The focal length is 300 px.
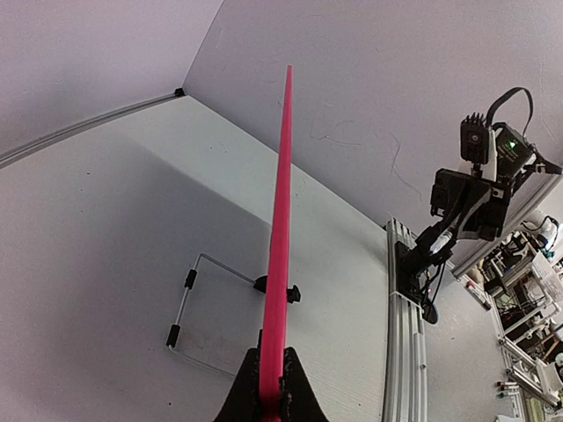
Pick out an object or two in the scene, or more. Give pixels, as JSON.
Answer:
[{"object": "wire stand", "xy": [190, 279]}]

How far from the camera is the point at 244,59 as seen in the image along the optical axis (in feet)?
2.485

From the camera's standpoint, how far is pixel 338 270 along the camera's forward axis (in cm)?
57.6

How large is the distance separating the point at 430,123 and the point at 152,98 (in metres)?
0.743

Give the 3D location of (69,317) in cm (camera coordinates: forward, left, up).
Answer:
(26.6, 23.0, -12.6)

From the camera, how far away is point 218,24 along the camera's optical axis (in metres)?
0.730

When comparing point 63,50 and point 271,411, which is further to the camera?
point 63,50

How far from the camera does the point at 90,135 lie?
0.490 m

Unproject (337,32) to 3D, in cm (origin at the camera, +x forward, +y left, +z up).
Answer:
(66.1, -16.0, 43.7)

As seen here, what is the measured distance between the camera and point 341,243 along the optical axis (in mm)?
657

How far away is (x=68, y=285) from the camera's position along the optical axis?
0.955 ft

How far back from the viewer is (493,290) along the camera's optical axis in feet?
4.764

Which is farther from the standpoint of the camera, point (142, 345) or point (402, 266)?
point (402, 266)

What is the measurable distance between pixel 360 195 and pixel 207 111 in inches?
19.49

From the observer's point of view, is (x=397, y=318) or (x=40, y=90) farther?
(x=397, y=318)

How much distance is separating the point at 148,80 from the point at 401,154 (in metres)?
0.688

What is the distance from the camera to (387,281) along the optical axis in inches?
25.13

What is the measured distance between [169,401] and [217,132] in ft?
2.028
